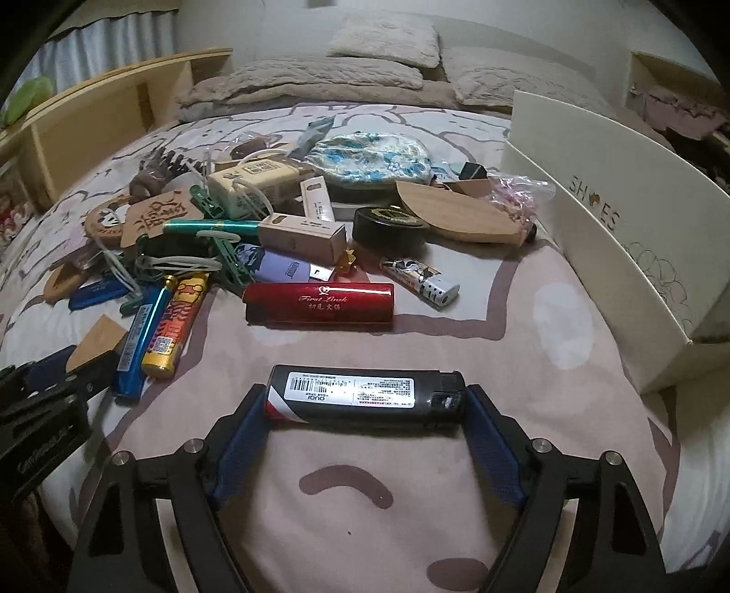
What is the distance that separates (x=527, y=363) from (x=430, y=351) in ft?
0.164

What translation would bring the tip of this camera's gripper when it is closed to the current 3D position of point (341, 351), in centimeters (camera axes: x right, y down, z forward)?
(-1.4, -1.9, 0.3)

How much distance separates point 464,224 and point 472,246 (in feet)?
0.062

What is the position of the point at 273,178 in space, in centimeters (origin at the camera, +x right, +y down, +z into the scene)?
(-6.9, -10.0, 18.3)

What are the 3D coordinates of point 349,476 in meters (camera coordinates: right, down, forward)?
(-0.007, 0.059, 0.091)

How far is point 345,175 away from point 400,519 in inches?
8.61

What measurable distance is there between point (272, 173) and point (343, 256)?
93 millimetres

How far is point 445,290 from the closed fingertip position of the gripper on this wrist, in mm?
65

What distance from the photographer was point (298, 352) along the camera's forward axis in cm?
13.1

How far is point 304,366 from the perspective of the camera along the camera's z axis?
0.414 feet

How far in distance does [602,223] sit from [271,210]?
0.224 m

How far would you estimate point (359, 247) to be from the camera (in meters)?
0.179

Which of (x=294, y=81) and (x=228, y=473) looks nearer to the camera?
(x=228, y=473)

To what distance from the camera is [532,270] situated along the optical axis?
0.549 ft

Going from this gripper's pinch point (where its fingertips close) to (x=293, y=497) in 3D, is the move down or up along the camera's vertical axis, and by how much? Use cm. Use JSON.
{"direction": "down", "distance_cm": 3.0}

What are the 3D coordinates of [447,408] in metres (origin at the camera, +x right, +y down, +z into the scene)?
(0.030, 0.036, 0.100)

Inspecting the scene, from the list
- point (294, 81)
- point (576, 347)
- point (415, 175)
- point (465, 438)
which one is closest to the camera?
point (465, 438)

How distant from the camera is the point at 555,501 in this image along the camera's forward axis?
0.152ft

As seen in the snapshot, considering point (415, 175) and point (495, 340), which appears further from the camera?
point (415, 175)

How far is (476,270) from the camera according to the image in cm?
16.9

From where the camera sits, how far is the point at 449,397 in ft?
0.337

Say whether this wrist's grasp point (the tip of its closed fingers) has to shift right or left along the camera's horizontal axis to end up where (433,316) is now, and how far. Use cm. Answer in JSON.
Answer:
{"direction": "right", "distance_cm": 3.3}

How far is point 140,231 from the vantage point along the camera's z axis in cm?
15.8

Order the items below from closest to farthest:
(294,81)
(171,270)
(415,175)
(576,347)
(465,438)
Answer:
1. (465,438)
2. (576,347)
3. (171,270)
4. (415,175)
5. (294,81)

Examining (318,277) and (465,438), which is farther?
(318,277)

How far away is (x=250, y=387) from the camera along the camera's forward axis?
11.7cm

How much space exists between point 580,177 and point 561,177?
0.086 ft
